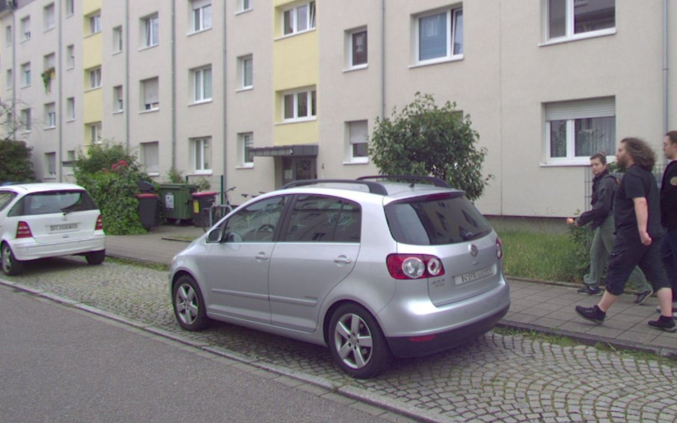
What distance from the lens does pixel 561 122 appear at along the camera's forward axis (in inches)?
524

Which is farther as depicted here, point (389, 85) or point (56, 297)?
point (389, 85)

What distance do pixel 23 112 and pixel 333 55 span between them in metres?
28.1

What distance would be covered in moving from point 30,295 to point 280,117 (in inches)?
480

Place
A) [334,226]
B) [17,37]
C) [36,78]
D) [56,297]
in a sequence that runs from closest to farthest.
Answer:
[334,226], [56,297], [36,78], [17,37]

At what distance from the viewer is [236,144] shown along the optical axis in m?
22.2

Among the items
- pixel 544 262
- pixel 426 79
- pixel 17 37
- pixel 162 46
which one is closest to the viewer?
pixel 544 262

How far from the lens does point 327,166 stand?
18553 mm

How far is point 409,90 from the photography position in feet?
52.5

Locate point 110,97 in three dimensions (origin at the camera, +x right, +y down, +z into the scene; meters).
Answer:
(-10.85, -5.37, 29.72)

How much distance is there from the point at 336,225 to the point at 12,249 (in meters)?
8.27

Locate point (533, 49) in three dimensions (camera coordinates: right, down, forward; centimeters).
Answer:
(451, -361, 1317)

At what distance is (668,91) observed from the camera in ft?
36.1

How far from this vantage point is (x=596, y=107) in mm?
12374

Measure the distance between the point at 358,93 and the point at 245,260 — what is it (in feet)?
40.2

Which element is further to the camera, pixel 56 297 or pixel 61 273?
pixel 61 273

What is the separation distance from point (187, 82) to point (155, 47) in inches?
123

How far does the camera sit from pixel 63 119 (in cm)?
3387

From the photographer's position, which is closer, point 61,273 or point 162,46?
point 61,273

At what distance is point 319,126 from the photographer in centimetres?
1876

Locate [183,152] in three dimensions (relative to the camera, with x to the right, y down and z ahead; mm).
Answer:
(-6163, -2359, 24823)

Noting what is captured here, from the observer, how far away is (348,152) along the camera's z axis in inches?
712

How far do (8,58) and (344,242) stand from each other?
42694mm
